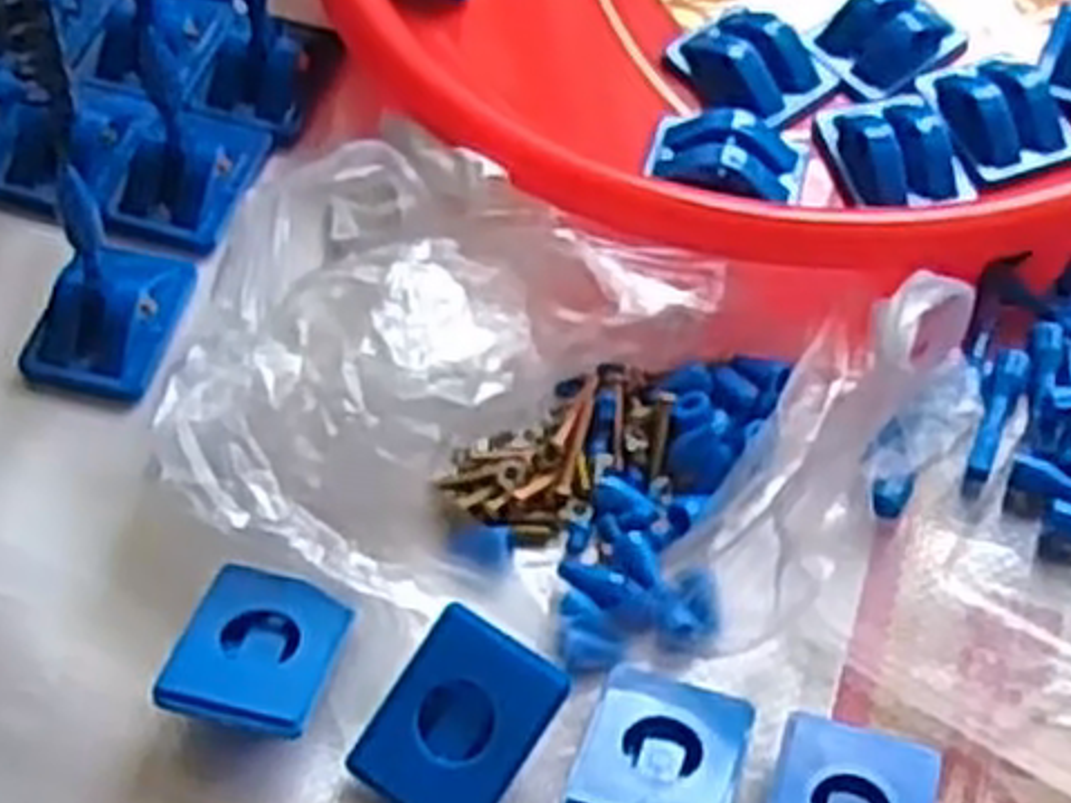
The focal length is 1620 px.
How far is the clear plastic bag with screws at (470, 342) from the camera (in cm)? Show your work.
Opposite edges: (180, 330), (863, 521)
Physical span ≈ 17.0 cm
Span in the image = √((863 - 180)² + (521 - 330)²) = 709 px
Depth = focal length · physical span / span in the image = 1620 · 17.0 / 709 = 38.8 cm
